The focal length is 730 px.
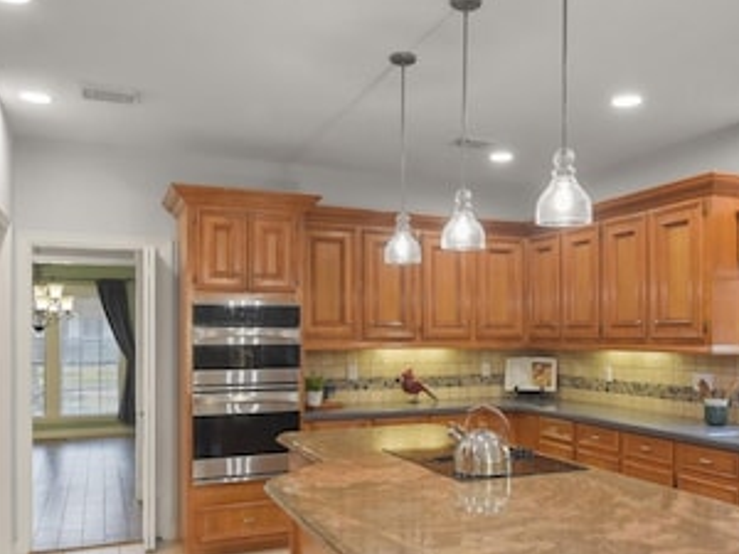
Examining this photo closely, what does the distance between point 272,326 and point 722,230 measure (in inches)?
116

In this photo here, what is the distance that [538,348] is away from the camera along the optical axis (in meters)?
6.05

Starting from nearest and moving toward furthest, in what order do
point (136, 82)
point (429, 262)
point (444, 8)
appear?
point (444, 8), point (136, 82), point (429, 262)

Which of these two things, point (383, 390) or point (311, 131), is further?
point (383, 390)

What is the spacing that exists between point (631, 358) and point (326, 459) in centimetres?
313

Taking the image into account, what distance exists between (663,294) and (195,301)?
10.0 feet

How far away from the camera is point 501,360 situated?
20.5 feet

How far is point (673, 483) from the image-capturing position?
3.89 m

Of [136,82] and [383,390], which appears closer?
[136,82]

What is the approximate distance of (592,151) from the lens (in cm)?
529

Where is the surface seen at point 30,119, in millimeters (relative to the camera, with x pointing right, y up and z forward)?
(-2036, 938, 4664)

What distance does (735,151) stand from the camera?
4.53m

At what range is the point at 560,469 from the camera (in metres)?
2.88

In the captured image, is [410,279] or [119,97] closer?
[119,97]

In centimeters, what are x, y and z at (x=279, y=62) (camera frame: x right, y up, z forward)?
(-42, 103, 367)

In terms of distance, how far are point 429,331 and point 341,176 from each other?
1.42m

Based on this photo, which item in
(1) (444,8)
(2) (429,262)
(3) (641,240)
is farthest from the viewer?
(2) (429,262)

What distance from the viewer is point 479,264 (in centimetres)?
587

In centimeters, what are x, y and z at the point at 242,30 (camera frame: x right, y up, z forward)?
(-54, 106, 331)

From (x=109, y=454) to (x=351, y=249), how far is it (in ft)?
18.0

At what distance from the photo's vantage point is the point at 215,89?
4083mm

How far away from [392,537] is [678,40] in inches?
103

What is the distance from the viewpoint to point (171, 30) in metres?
3.33
